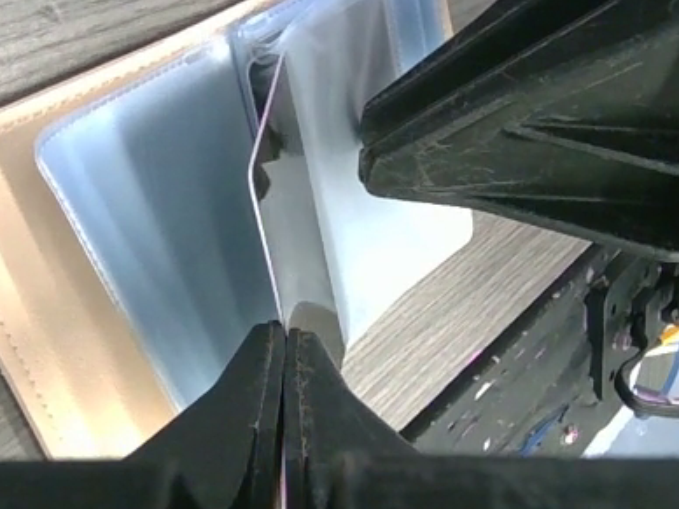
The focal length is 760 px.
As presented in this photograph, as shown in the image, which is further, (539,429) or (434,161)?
(539,429)

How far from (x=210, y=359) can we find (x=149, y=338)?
2.0 cm

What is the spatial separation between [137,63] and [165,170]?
23mm

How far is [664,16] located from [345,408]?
10.1 cm

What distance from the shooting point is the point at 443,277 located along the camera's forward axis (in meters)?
0.268

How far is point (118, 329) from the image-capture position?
0.161m

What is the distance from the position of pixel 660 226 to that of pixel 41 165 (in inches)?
5.54

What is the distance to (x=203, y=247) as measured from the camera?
0.560 ft

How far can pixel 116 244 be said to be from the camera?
0.501 ft

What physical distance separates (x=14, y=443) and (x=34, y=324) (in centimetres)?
2.7

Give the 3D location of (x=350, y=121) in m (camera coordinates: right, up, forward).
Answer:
(0.003, 0.035, 0.199)

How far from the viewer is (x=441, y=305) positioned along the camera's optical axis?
271mm

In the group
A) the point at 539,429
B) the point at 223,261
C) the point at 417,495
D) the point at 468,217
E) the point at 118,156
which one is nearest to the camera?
the point at 417,495

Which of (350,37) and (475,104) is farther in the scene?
(350,37)

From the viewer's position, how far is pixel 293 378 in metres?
0.113

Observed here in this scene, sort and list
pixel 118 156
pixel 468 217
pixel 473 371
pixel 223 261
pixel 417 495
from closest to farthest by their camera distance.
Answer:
pixel 417 495
pixel 118 156
pixel 223 261
pixel 468 217
pixel 473 371

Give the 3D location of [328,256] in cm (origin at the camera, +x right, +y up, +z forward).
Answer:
(-0.3, 0.0, 20.4)

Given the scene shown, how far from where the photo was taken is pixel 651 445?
19.55 inches

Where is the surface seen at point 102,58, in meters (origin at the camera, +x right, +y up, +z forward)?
(-0.048, 0.039, 0.149)

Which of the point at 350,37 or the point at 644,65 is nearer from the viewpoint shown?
the point at 644,65

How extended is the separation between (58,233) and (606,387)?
1.068ft

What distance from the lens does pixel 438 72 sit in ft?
0.592

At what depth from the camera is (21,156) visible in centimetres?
13.9
